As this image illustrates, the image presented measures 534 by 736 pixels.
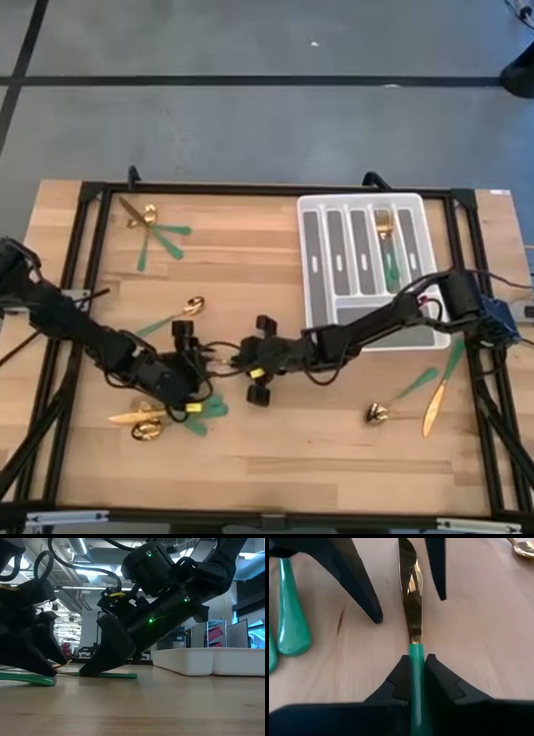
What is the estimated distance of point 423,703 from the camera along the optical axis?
9.0cm

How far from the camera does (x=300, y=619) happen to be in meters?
0.120

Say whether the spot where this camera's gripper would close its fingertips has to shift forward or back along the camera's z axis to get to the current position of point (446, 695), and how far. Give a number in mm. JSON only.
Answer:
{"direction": "back", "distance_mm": 43}

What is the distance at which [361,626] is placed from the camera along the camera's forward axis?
0.410 ft

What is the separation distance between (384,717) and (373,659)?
0.079 meters

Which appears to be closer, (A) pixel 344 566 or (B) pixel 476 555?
(A) pixel 344 566

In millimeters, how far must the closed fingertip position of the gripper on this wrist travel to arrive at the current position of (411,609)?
42

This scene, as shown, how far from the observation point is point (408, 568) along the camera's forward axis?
0.141 m

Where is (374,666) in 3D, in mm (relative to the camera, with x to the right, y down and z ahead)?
(-16, 18, 110)

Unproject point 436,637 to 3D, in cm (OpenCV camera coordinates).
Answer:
(2.3, 0.0, 12.0)

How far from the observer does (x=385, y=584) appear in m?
0.144

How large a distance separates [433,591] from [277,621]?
0.118 metres

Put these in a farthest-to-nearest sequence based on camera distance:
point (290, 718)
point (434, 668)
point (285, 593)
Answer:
point (285, 593)
point (434, 668)
point (290, 718)

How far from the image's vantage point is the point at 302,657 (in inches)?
4.49

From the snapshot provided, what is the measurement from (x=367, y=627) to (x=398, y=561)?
0.072 metres

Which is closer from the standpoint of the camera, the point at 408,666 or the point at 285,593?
the point at 408,666

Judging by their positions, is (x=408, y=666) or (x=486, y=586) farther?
(x=486, y=586)

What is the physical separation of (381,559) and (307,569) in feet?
0.211

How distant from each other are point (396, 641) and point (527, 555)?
13.3 centimetres

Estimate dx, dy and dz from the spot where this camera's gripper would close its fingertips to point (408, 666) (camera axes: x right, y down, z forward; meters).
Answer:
(-0.006, -0.004, -0.019)

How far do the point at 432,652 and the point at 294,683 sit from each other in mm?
86

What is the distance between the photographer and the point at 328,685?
105 millimetres

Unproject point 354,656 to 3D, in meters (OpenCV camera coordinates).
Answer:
(-0.030, 0.012, 0.114)

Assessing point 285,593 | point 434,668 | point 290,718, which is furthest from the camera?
point 285,593

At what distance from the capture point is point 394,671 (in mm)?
84

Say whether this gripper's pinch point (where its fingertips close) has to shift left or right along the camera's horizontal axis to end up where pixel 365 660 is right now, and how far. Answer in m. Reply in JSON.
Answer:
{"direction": "left", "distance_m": 0.032}

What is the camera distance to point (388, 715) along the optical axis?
3.5 cm
